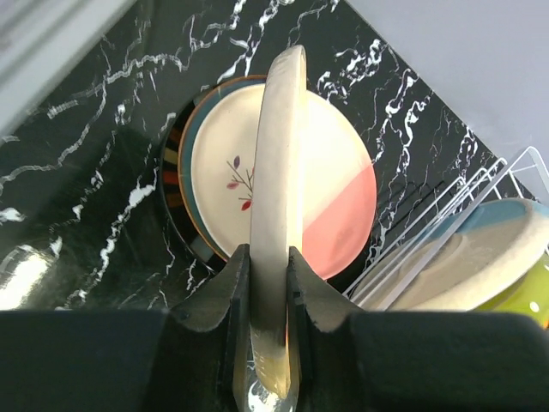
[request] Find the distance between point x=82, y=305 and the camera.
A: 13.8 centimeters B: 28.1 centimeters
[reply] B
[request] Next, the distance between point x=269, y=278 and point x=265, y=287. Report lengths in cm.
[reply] 0.4 centimeters.
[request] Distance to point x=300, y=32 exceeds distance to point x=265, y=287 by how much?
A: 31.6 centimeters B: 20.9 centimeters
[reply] A
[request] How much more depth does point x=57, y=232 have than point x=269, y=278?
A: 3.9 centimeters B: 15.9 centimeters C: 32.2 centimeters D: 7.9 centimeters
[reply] B
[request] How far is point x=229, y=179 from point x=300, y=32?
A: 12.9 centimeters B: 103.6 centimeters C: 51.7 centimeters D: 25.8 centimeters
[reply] D
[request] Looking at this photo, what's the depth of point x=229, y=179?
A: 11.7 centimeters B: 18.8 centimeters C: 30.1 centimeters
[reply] C
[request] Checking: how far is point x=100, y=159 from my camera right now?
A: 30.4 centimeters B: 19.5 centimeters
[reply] A
